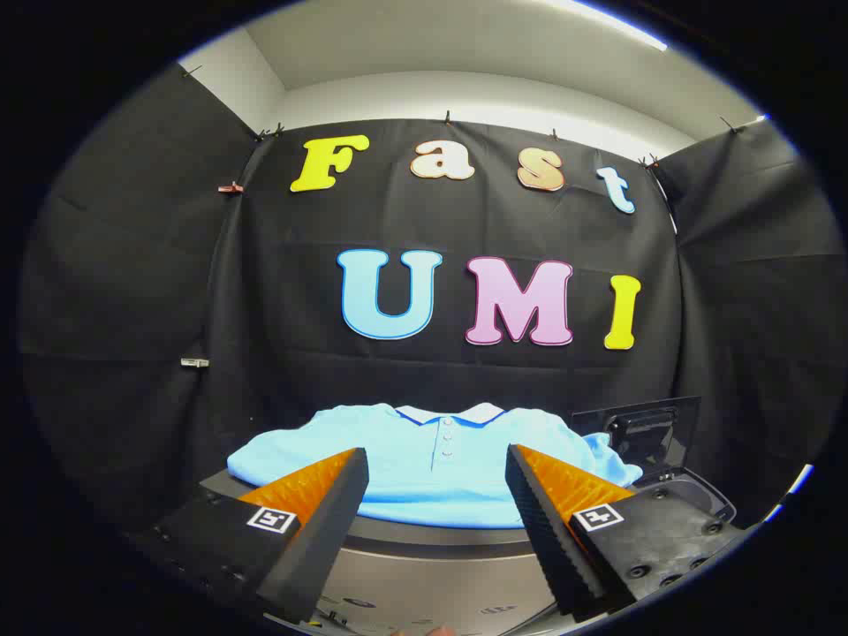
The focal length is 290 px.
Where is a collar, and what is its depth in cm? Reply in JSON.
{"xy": [481, 413], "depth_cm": 37.9}
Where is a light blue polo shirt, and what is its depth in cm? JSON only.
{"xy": [435, 451], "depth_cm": 28.7}
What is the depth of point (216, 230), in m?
0.762
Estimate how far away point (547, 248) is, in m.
0.895
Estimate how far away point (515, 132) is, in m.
0.916
